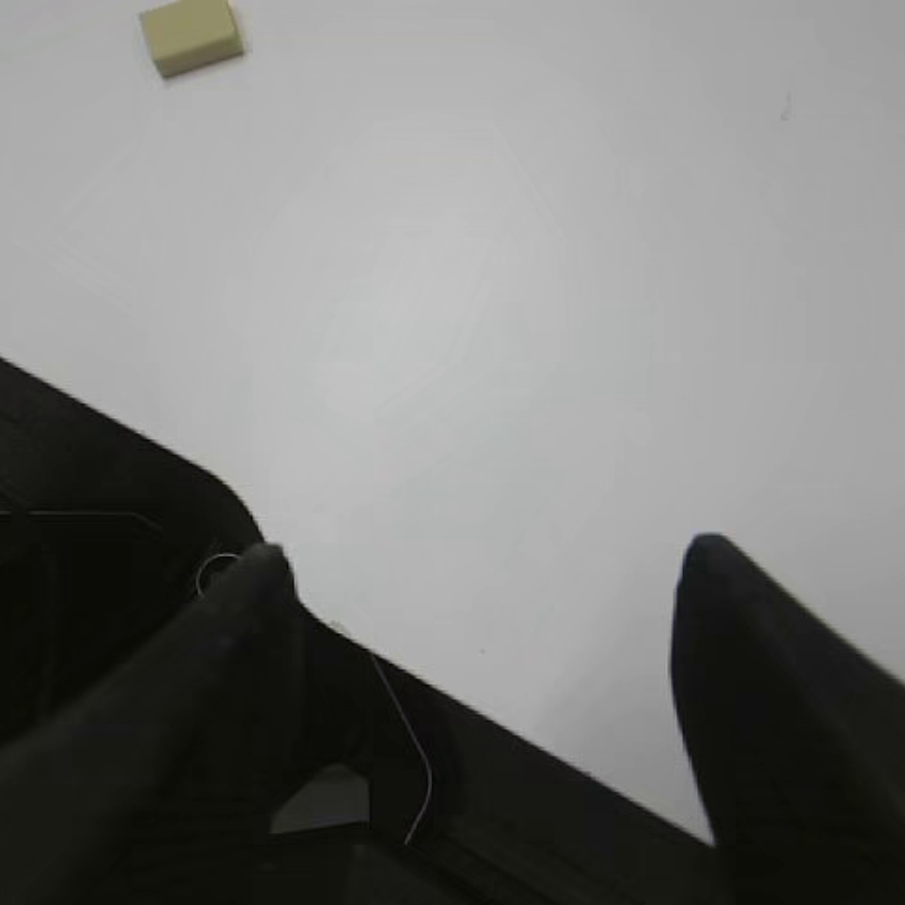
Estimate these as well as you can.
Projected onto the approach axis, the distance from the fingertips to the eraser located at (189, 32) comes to 10.2 inches.
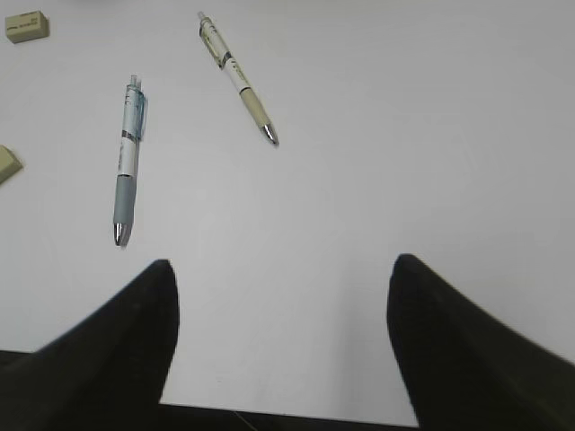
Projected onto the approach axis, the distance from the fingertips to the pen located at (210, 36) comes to 12.2 inches.
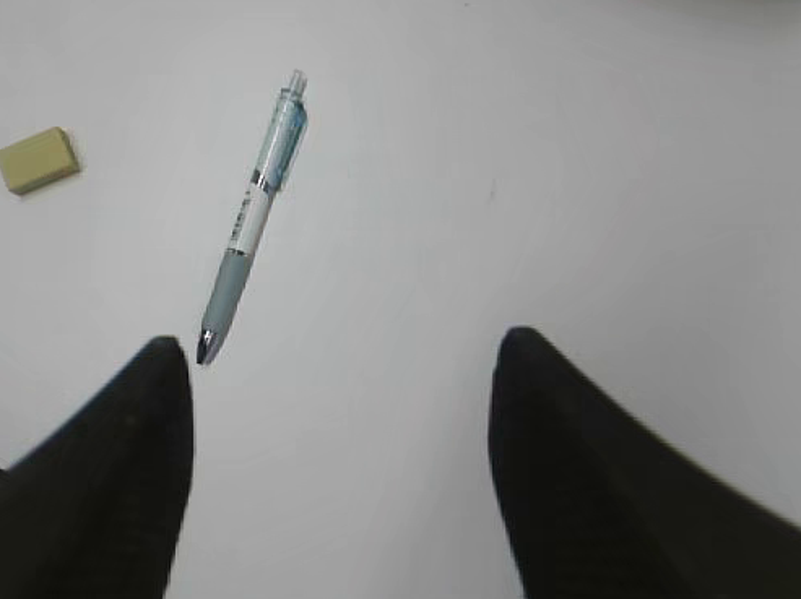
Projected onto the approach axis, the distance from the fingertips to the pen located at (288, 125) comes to 10.5 inches.
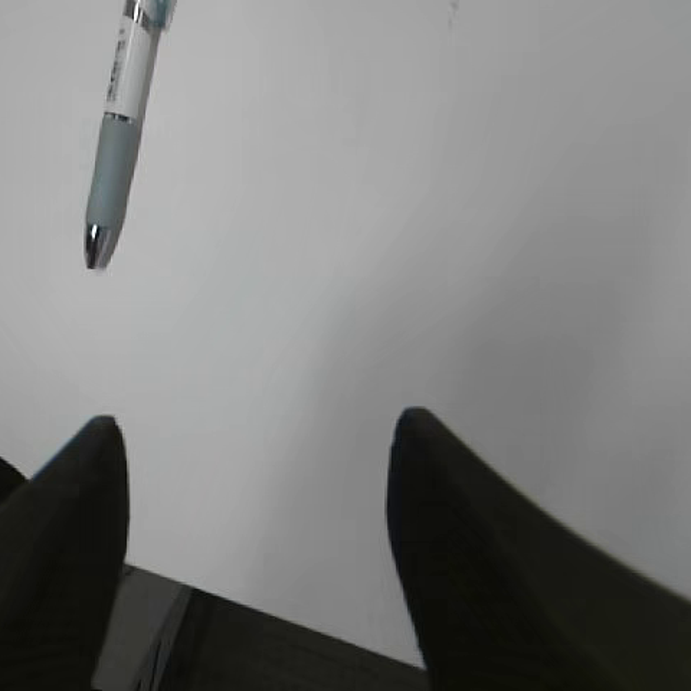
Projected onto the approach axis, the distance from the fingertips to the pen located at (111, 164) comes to 5.8 inches.
